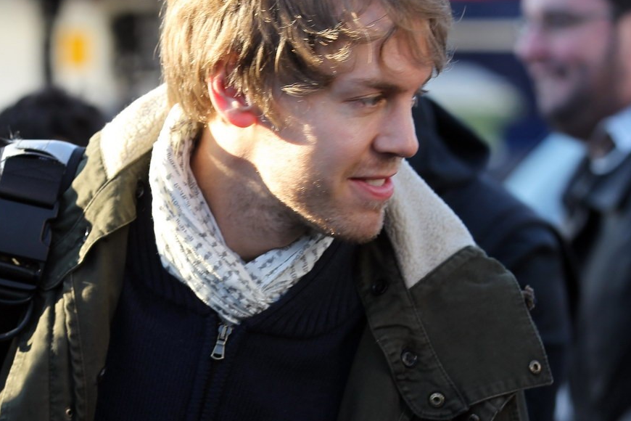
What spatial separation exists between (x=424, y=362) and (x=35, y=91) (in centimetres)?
227

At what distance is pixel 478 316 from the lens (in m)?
4.05

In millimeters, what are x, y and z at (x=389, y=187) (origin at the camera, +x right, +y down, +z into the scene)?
(132, -41, 4090)

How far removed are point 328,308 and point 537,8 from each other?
4.81 meters

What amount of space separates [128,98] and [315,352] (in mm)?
8328

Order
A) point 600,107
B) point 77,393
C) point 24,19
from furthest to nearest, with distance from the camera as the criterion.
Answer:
point 24,19 → point 600,107 → point 77,393

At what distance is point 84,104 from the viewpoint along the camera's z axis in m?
5.87

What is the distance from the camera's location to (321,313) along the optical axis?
4.13 meters

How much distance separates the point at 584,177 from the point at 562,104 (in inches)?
37.4

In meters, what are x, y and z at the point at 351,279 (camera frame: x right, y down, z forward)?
(0.07, 0.13, 4.23)

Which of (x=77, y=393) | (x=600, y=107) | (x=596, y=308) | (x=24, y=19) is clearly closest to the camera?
(x=77, y=393)

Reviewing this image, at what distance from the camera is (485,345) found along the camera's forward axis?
4.02 m

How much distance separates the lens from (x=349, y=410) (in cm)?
400

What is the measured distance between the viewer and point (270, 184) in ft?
13.4

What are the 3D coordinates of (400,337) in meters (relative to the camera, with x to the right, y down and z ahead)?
(0.15, 0.22, 4.02)

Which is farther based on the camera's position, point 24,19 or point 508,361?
point 24,19

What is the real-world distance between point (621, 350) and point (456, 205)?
174cm

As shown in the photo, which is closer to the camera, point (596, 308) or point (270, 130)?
point (270, 130)

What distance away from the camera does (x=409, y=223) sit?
418 cm

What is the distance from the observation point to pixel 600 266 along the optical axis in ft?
22.6

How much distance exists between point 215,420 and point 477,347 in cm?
48

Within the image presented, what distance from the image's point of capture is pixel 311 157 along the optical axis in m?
4.00
